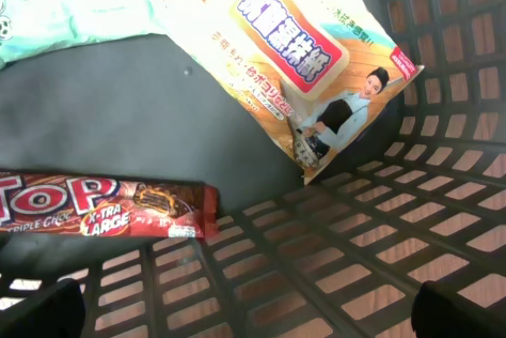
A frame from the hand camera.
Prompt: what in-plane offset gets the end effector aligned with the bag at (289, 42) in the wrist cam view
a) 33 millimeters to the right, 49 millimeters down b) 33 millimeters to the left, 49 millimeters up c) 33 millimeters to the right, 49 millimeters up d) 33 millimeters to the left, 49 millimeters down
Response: c

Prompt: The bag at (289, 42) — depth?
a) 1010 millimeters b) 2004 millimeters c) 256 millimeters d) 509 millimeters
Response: c

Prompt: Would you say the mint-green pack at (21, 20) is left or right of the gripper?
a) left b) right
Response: a

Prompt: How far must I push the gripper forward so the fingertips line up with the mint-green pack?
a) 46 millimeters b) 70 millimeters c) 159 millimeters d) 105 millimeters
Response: c

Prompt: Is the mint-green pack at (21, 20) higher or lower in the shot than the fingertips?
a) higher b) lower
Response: a

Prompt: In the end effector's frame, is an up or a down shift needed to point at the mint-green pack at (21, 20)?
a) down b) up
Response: b

